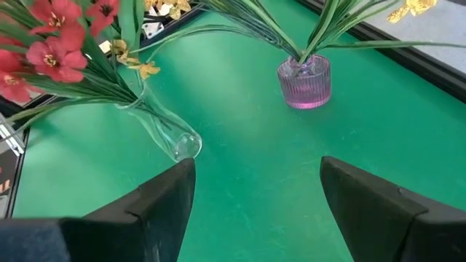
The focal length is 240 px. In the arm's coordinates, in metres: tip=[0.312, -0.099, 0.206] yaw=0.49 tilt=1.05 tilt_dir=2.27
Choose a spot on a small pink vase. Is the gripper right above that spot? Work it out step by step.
Small pink vase: pixel (304, 80)
Where the gripper would land: (303, 249)
Offset right in the image ~ 0.041 m
Offset up in the image ~ 0.191 m
Image right, in the arm's axes = (cos(yaw), sin(yaw)) = (cos(0.49), sin(0.49)) = (0.882, 0.471)
Image up, in the arm's axes = (-sin(yaw), cos(yaw)) = (-0.471, 0.882)
Move = offset right * image right + offset up * image up = 0.041 * (0.882, 0.471) + 0.191 * (-0.471, 0.882) = (-0.054, 0.188) m
New position = tip + move = (0.312, -0.099) + (-0.054, 0.188) = (0.258, 0.089) m
Distance to move = sqrt((-0.054)**2 + 0.188**2) = 0.196 m
Lined up (within 0.02 m)? 0.196 >= 0.02, so no
